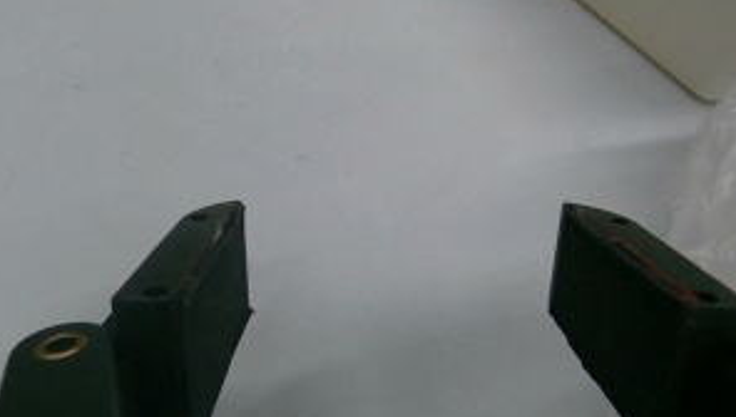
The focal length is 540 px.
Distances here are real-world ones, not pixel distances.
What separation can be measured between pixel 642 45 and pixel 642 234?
0.16 meters

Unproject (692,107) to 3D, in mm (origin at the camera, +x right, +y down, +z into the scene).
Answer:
(120, -37, 203)

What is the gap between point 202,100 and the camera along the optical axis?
7.04 inches

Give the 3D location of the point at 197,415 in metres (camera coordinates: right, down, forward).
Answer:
(-0.023, 0.028, 0.071)

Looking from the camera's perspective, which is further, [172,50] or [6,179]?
[172,50]

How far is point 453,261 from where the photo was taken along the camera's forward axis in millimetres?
147

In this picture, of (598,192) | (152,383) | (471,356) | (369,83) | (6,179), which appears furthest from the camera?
(369,83)

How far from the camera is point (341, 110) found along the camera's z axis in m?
0.18

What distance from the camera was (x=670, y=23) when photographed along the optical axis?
203 mm

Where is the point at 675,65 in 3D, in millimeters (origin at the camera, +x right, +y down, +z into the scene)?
(115, -54, 207)

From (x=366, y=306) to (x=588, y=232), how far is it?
0.06 meters

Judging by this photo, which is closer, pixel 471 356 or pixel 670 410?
pixel 670 410

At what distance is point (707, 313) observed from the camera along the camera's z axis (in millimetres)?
67

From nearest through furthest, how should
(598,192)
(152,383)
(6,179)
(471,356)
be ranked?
1. (152,383)
2. (471,356)
3. (6,179)
4. (598,192)

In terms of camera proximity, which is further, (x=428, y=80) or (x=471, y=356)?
(x=428, y=80)

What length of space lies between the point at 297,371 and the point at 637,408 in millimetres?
71

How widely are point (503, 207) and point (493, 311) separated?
0.04 m

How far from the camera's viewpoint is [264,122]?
0.573 ft

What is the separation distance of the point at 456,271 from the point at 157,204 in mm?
84

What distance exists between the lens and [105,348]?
0.206 feet

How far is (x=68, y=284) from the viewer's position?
0.13 metres

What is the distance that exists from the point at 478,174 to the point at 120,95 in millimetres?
120

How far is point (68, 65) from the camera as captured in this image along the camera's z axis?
0.18 meters
